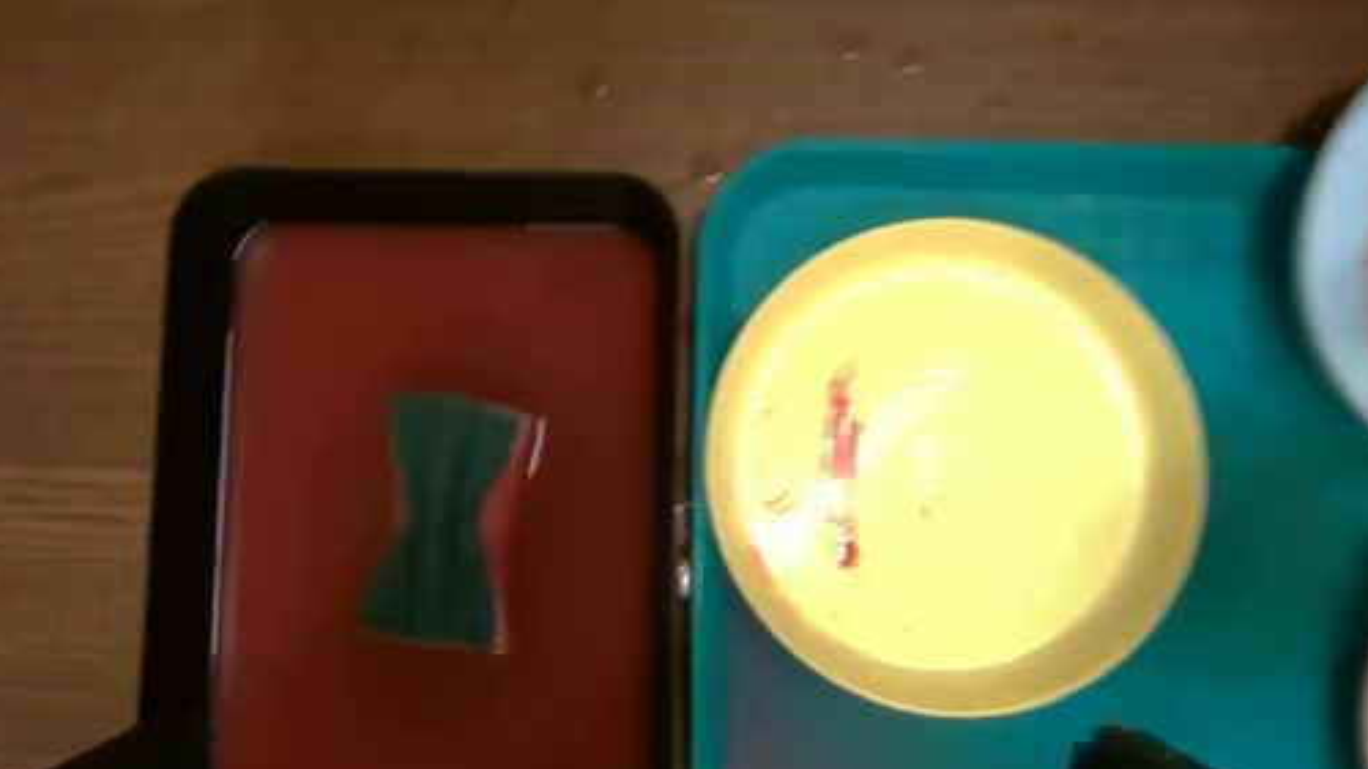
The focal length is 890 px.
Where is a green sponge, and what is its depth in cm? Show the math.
Pixel: (444, 524)
Edge pixels: (427, 641), (456, 396)
Size in the image = sqrt((456 - 427)^2 + (641 - 396)^2) = 247 px
Actual size: about 8.9 cm
Distance from the camera = focal length * actual size / size in the image = 890 * 8.9 / 247 = 32.1 cm
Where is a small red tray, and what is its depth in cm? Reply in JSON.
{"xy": [313, 748], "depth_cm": 33.9}
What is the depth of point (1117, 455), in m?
0.347
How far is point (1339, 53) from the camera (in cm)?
37.4
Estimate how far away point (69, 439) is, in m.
0.355
